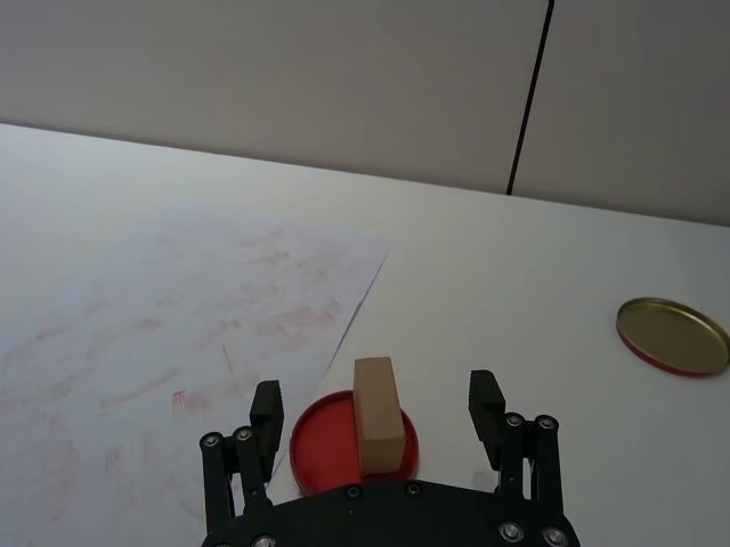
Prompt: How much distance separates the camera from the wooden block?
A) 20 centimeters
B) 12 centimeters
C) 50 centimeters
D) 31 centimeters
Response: A

